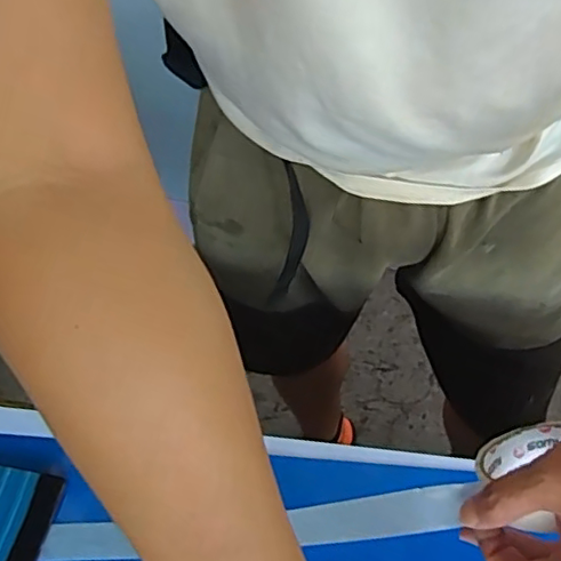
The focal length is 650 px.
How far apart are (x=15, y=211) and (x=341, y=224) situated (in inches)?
12.78

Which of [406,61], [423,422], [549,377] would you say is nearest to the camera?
[406,61]

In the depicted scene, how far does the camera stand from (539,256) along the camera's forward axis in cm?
54.7

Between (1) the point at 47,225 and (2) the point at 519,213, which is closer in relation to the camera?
(1) the point at 47,225

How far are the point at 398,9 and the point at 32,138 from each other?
0.153m

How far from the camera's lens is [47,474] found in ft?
1.491

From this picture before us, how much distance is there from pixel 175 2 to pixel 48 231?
139 millimetres

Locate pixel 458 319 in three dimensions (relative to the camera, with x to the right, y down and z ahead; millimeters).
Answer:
(168, 37, 601)

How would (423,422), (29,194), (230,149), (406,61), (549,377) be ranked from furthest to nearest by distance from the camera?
(423,422)
(549,377)
(230,149)
(406,61)
(29,194)

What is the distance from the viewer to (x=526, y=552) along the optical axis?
34.0 cm

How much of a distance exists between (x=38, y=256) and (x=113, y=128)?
0.058m

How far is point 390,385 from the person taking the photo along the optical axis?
1.298 m

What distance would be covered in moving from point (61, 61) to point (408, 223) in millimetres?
334

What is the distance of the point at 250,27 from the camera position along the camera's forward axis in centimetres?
30.3

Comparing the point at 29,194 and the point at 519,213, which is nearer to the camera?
the point at 29,194

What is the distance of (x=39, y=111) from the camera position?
0.727ft

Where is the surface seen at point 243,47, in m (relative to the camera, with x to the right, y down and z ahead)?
(-0.017, -0.111, 0.320)

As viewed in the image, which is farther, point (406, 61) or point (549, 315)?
point (549, 315)

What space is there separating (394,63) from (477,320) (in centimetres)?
34.7

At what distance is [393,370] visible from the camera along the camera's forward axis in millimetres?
1313

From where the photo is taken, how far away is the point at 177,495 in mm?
246

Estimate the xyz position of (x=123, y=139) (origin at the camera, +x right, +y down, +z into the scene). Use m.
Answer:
(-0.060, -0.054, 0.258)

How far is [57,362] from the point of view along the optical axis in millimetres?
236
